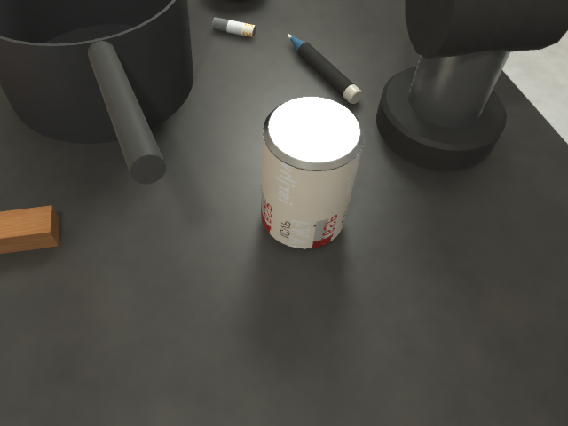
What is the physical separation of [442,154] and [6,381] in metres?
0.40

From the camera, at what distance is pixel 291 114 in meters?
0.38

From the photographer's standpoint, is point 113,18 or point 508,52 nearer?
point 508,52

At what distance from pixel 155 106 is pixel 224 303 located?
0.21 metres

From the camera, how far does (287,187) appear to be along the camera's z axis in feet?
1.25

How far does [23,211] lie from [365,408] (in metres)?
0.31

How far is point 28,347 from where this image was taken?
0.38m

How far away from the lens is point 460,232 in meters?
0.46

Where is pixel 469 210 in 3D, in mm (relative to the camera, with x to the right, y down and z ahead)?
(169, -2, 479)

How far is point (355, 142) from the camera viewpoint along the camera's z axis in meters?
0.37

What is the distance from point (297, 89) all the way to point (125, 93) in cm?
24.7

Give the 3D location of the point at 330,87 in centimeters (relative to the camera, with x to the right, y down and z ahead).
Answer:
(5.1, -13.7, 57.0)

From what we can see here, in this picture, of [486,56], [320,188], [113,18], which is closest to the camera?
[320,188]

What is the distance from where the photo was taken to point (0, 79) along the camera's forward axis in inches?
18.58

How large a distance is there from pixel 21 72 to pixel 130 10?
20.1 centimetres

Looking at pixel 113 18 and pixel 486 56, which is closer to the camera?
pixel 486 56

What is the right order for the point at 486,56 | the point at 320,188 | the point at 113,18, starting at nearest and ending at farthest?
the point at 320,188 < the point at 486,56 < the point at 113,18

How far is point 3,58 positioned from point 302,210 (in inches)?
11.10

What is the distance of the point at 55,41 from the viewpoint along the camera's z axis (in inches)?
23.19

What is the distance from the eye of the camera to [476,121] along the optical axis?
49.8 cm

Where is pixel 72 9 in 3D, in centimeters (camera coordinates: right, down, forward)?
(-24.0, -23.1, 58.5)

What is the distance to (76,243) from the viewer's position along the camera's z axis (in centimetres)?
43.7

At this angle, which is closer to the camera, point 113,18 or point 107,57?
point 107,57
